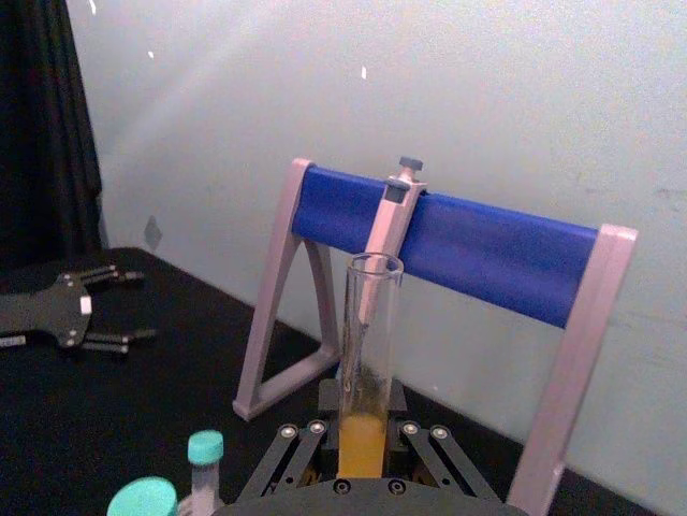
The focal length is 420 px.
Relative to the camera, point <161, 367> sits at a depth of 524 mm.
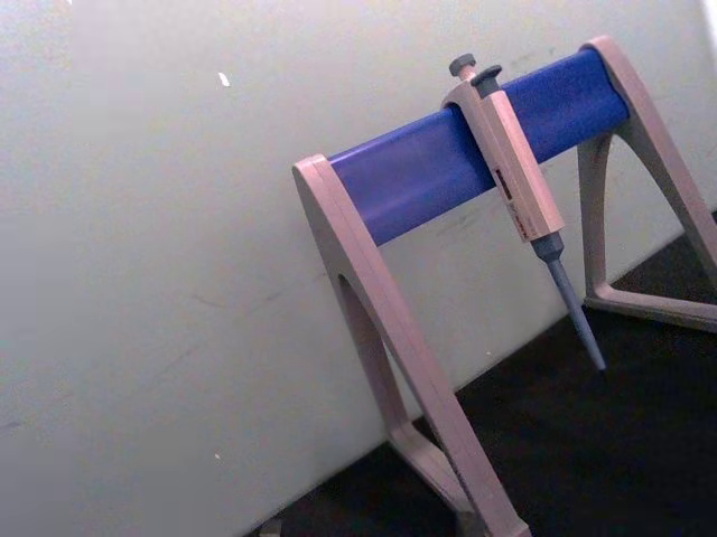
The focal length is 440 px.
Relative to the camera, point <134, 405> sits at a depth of 390 mm.
